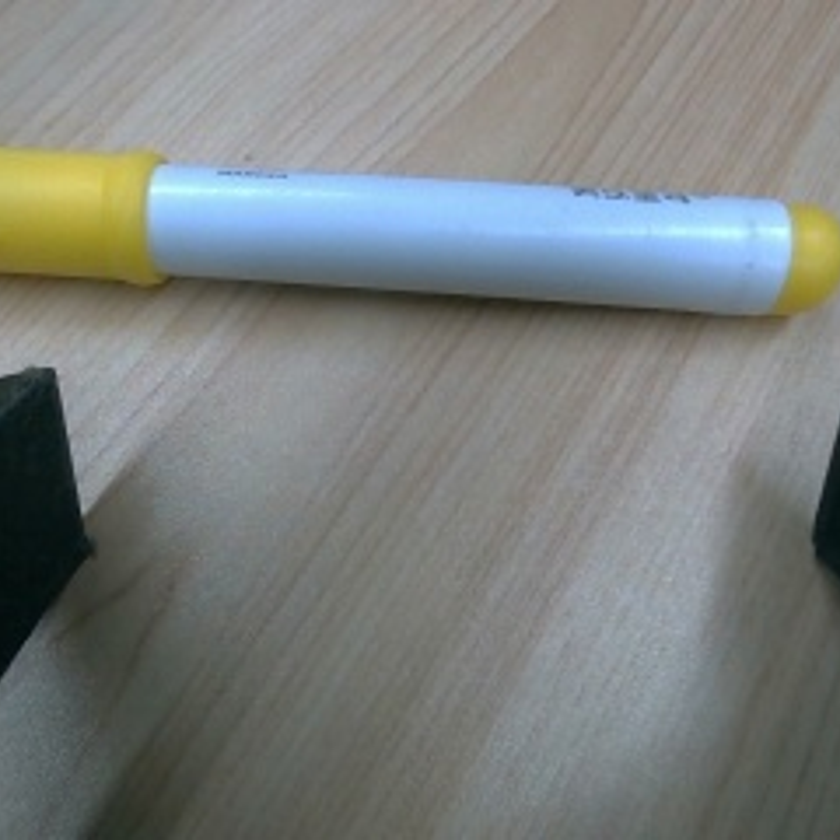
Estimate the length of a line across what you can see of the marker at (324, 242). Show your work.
Actual size ≈ 1.4 cm
Opposite edges: (322, 285), (328, 176)
Apparent size = sqrt((328 - 322)^2 + (285 - 176)^2) = 109 px
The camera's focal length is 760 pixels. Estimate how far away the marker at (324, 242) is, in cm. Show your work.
Depth = focal length * actual size / apparent size = 760 * 1.4 / 109 = 9.8 cm
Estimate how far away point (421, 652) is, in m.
0.09
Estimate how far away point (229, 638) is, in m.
0.09
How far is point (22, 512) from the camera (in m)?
0.07
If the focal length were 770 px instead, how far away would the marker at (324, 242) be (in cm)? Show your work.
Depth = focal length * actual size / apparent size = 770 * 1.4 / 109 = 9.9 cm
